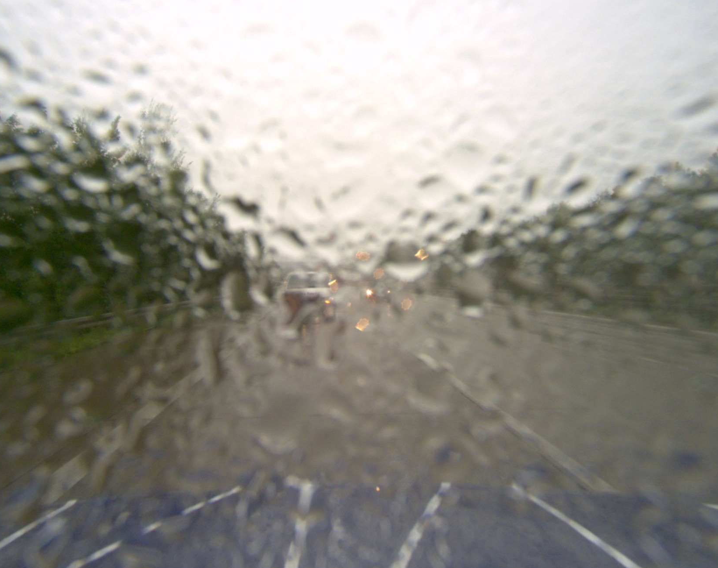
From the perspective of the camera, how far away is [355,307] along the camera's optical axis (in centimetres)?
2202

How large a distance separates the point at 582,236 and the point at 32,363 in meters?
67.2

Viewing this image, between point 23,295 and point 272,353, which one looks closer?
point 272,353

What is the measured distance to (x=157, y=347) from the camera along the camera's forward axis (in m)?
10.0

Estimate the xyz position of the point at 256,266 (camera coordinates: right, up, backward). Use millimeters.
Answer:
(-17965, 3039, -66232)

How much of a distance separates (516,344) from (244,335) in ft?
24.7

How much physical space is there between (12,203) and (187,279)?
17622 millimetres

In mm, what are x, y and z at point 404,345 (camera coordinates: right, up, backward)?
(957, -1415, -9351)

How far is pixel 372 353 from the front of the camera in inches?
339

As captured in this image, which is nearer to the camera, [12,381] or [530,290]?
[12,381]

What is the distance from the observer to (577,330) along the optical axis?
37.2ft

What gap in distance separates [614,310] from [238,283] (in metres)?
43.2

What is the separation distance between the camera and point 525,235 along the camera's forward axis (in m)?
74.4

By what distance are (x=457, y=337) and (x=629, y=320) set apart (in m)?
7.69

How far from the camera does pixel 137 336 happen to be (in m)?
11.8

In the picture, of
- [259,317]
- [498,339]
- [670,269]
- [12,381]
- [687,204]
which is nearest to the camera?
[12,381]

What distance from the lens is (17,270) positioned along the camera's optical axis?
46.3ft

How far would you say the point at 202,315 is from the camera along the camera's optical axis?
18.9m

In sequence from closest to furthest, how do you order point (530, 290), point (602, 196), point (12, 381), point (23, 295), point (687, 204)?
1. point (12, 381)
2. point (23, 295)
3. point (530, 290)
4. point (687, 204)
5. point (602, 196)

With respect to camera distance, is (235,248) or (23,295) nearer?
(23,295)

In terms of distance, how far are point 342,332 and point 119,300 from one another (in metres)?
12.7

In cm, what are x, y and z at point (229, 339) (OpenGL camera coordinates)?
(-391, -163, -1142)

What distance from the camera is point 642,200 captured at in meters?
52.6
